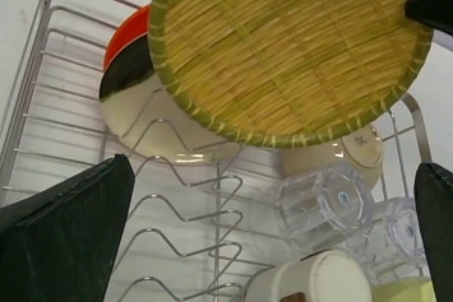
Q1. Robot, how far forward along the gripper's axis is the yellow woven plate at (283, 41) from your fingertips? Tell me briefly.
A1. The yellow woven plate: 156 millimetres.

